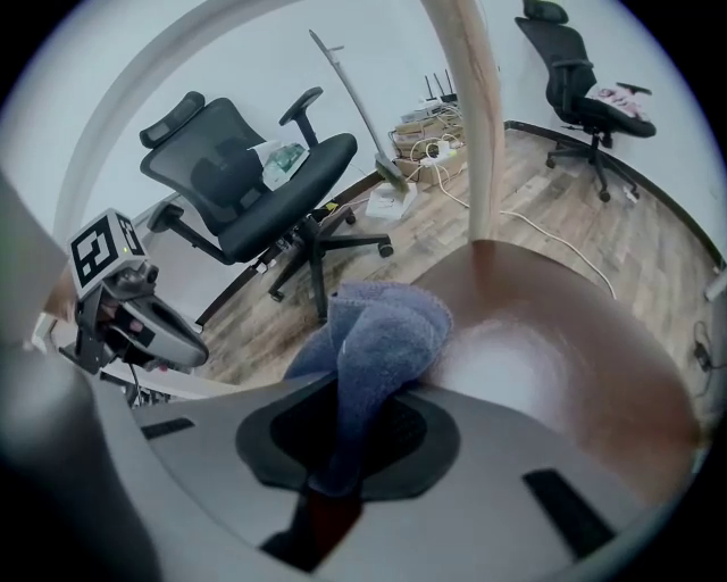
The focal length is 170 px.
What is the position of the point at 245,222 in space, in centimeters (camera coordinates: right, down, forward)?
(-29.4, -19.2, 41.0)

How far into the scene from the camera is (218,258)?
0.495 metres

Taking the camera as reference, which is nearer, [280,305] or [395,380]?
[395,380]

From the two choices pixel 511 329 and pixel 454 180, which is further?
pixel 454 180

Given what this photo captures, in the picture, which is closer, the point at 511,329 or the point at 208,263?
the point at 511,329

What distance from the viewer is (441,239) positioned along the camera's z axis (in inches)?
25.69

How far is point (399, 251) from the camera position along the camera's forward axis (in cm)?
71.8

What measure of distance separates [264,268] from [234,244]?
0.892 metres

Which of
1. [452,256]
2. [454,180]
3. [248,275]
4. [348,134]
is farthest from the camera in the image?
[248,275]

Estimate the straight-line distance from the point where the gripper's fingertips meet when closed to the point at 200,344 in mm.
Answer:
178

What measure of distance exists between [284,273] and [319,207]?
22.10 inches

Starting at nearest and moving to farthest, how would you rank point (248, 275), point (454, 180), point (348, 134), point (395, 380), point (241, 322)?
point (395, 380)
point (348, 134)
point (454, 180)
point (241, 322)
point (248, 275)

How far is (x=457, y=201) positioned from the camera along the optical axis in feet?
2.338

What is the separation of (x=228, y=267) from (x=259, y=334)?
63.1cm

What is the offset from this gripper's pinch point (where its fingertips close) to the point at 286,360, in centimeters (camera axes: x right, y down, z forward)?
(-27.9, 24.3, 58.2)

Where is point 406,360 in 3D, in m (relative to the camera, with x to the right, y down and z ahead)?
(0.026, 0.034, 0.080)

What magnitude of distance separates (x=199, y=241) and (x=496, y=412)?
0.681 meters

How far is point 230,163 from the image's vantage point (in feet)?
1.809

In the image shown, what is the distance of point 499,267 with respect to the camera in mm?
113

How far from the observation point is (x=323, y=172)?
15.68 inches

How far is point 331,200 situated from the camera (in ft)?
3.565

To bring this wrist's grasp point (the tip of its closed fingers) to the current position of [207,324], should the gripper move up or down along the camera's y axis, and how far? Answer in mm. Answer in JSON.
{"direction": "down", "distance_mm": 233}

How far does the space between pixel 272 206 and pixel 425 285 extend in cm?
42.7

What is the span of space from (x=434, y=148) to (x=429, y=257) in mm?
706

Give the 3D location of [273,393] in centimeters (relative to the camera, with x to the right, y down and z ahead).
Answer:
(-4.0, 5.1, 7.5)

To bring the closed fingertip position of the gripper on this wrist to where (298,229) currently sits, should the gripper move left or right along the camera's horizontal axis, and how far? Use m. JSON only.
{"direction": "left", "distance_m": 0.210}

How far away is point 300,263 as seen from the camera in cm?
80.5
